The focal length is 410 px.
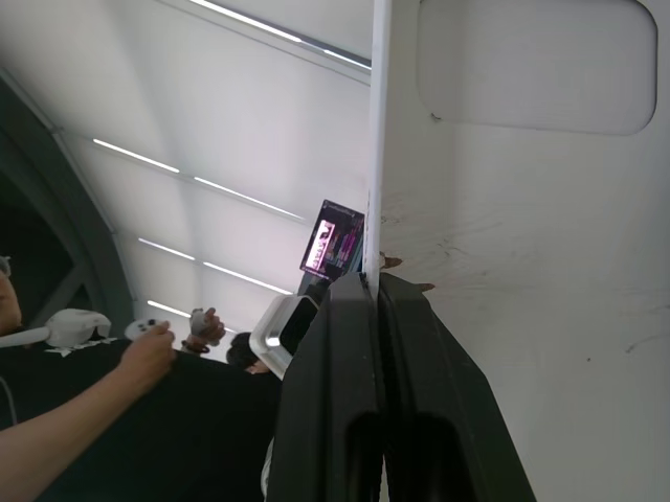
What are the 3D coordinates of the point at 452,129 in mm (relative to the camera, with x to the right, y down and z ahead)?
(38, -37, 126)

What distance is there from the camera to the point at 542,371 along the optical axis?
127 millimetres

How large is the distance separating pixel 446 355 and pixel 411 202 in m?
0.06

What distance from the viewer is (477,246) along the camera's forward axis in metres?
0.12

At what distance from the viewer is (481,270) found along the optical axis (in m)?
0.12

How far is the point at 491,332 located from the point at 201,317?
35.05 inches

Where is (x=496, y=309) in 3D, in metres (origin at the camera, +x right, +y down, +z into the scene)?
(0.050, 0.018, 0.124)

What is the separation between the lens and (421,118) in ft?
0.40

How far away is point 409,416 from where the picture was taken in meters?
0.06

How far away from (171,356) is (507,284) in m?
0.80

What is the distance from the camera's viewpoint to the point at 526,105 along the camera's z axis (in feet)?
0.43

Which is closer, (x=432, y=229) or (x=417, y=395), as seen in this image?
(x=417, y=395)

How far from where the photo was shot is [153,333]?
824mm

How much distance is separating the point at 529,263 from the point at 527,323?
1.9 cm

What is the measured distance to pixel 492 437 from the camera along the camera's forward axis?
0.06m

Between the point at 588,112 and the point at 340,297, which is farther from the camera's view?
the point at 588,112

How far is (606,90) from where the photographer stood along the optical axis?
0.13 metres

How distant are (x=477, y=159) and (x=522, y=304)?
0.153 feet

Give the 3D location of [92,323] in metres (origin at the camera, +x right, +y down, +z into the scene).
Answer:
(-0.510, 0.157, 0.883)

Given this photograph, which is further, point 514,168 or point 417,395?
point 514,168
